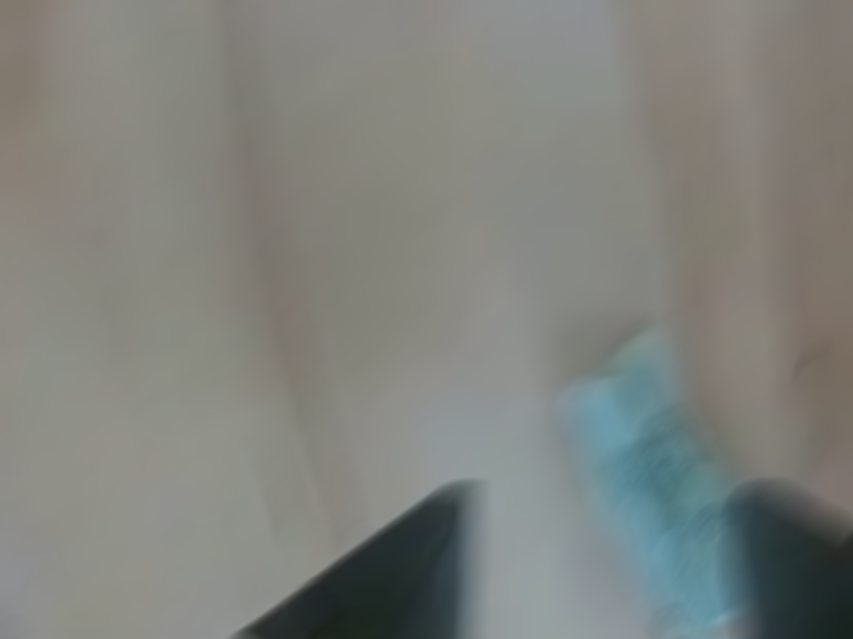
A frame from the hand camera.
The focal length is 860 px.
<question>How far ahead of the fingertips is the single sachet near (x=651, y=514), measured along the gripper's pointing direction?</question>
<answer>1.2 inches.</answer>
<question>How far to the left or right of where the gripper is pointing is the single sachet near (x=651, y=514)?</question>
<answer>Right by 0.5 inches.</answer>
